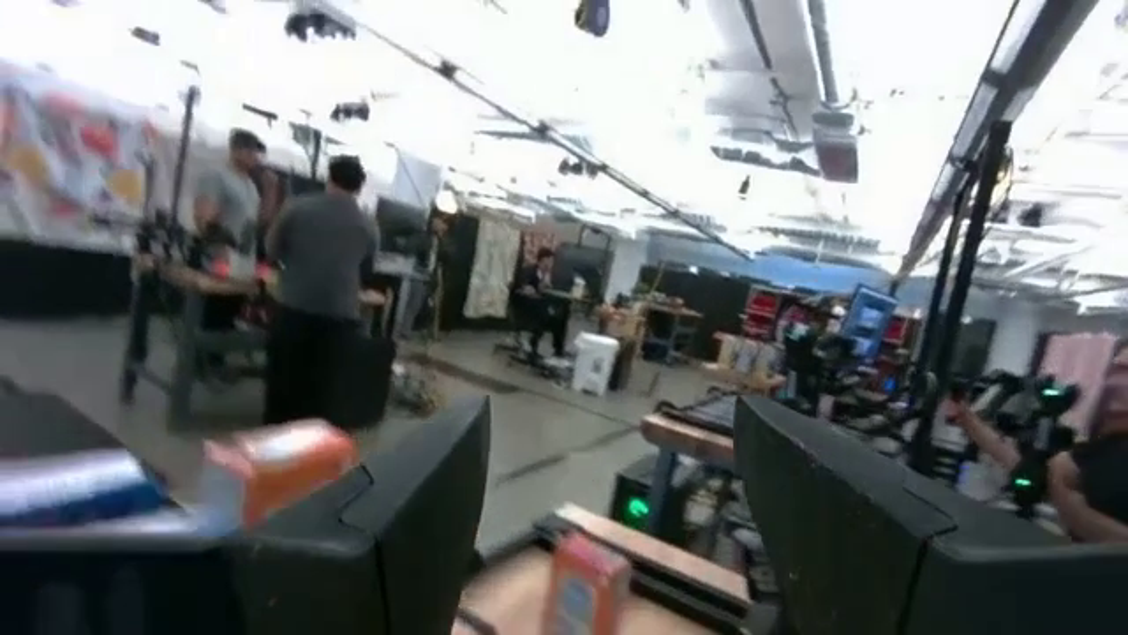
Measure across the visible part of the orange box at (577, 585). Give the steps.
Real size: about 8.2 cm
Edges: (550, 581), (629, 595)
Size in the image = sqrt((629 - 550)^2 + (595 - 581)^2) = 80 px
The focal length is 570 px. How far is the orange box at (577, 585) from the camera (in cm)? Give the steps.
Depth = focal length * real size / size in the image = 570 * 8.2 / 80 = 58.4 cm
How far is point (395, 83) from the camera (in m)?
5.166
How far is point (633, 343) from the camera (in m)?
6.301
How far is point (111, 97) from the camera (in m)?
3.945
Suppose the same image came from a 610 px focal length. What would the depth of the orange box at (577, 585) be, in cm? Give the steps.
Depth = focal length * real size / size in the image = 610 * 8.2 / 80 = 62.5 cm
